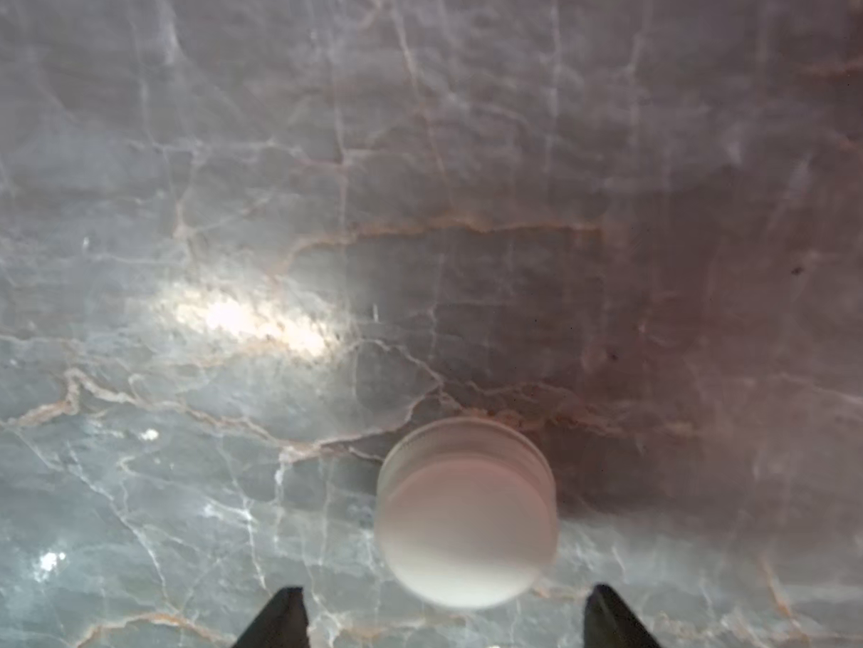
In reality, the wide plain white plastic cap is 3.8cm wide.
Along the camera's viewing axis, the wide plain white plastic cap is 9.8cm out.
